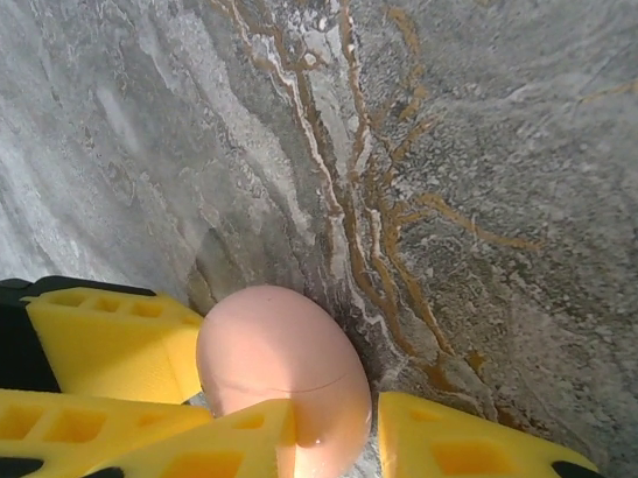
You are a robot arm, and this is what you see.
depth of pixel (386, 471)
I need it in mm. about 84 millimetres
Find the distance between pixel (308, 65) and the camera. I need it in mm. about 90 millimetres
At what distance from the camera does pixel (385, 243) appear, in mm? about 88 millimetres
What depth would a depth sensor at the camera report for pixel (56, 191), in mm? about 245 millimetres
